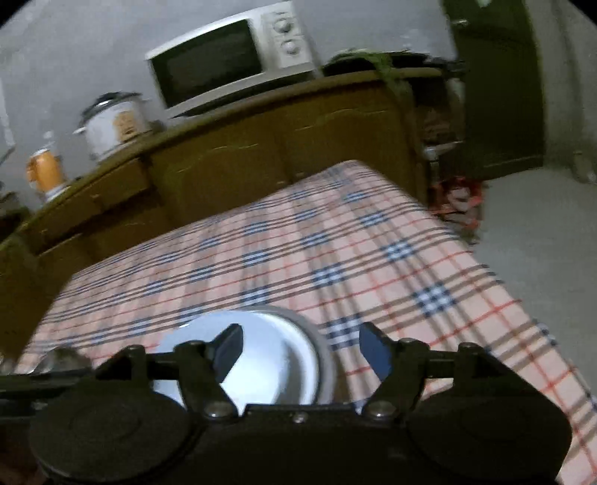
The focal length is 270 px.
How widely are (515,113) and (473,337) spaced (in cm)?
175.9

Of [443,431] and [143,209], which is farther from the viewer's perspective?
[143,209]

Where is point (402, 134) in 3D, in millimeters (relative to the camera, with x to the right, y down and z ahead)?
(295, -366, 703)

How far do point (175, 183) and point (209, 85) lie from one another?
306 mm

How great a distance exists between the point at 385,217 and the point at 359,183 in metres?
0.17

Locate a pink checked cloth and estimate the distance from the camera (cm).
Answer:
(335, 261), 37.8 cm

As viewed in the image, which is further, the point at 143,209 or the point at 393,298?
the point at 143,209

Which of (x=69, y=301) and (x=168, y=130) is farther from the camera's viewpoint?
(x=168, y=130)

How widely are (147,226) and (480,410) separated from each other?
924 mm

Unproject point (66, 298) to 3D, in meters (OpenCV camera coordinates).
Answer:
(-0.607, 0.095, 0.533)

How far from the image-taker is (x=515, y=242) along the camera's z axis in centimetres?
89.5

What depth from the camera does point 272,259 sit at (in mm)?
429

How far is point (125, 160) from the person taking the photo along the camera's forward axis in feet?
2.16

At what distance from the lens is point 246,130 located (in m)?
0.67

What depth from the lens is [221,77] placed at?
64.5 centimetres

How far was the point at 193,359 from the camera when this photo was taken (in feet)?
0.26

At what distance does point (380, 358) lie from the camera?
9.9 cm

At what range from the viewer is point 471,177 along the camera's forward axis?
51.98 inches
